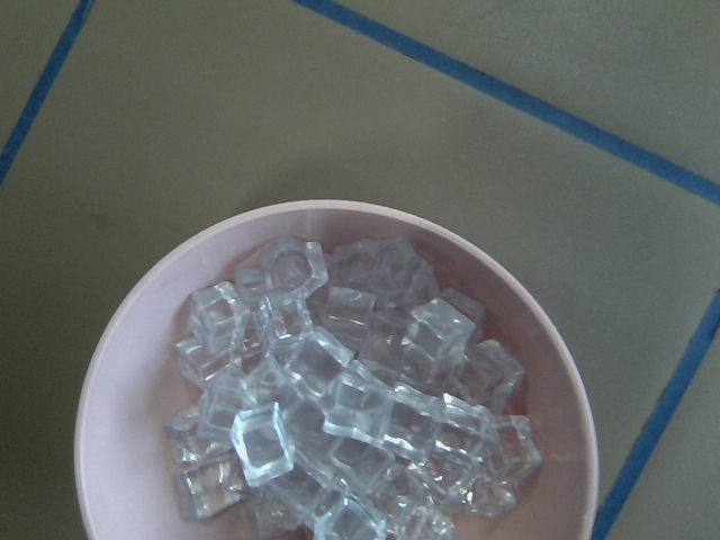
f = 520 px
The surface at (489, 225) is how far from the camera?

29.2 cm

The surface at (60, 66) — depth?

31.7 cm

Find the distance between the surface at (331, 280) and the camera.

24.5 cm

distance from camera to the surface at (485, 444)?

22.9 cm

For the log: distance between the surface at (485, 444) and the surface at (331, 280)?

10.1 cm

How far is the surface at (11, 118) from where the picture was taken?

31.9 cm

